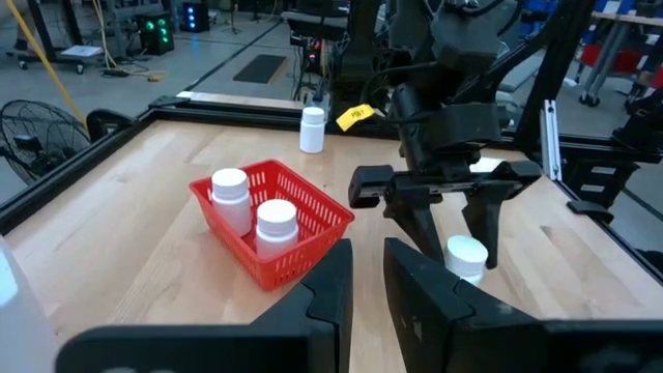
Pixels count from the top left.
> how far away is the spot at pixel (166, 136) from the spot at pixel (341, 340)
Use millimetres.
619mm.
> depth from camera for the spot at pixel (166, 136)
Use millimetres.
592mm.
> In terms of distance from the camera, does the spot at pixel (341, 340) exceed the spot at pixel (362, 228)?
No.
> What is the direct line distance between the spot at pixel (53, 37) and the spot at pixel (362, 228), in millimetres?
4821mm.
> Which is nearest the camera out of the spot at pixel (529, 228) and the spot at pixel (452, 17)?
The spot at pixel (452, 17).
> What is the distance between the camera and the spot at pixel (164, 37), in millimetres?
3972mm.
> From the viewpoint of this shot, is the spot at pixel (53, 37) under 2000mm away?
No.
